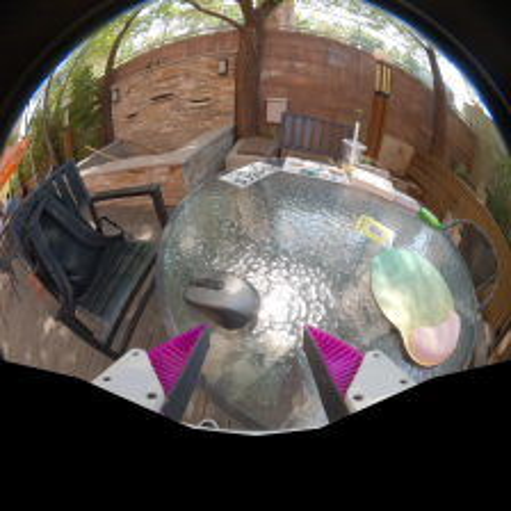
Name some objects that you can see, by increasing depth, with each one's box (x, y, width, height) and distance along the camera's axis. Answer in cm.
gray computer mouse: [185, 271, 75, 57]; 21.2 cm
yellow rectangular object: [356, 214, 39, 35]; 38.0 cm
clear plastic cup: [342, 139, 25, 25]; 55.1 cm
wooden bench: [271, 112, 83, 50]; 109.7 cm

